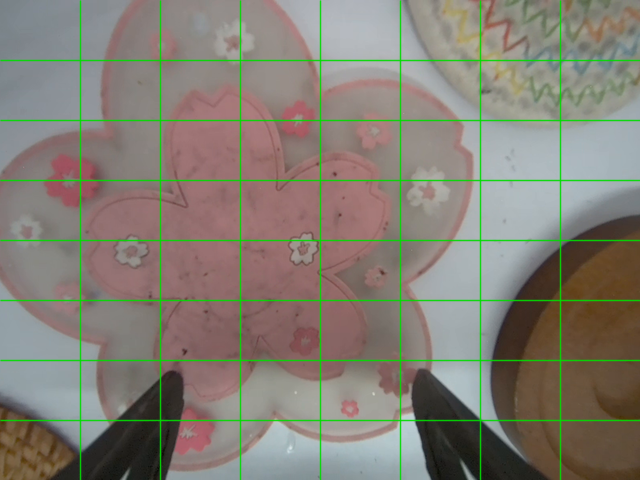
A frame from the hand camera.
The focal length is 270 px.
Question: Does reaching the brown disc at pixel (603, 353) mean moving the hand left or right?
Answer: Right

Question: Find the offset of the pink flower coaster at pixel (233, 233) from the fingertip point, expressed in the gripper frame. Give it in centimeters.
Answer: Left 2.1 centimeters; up 4.5 centimeters; forward 2.4 centimeters

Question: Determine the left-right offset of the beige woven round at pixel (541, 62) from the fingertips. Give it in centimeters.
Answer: Right 8.1 centimeters

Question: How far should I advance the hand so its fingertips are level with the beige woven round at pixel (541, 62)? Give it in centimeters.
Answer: 4.0 centimeters

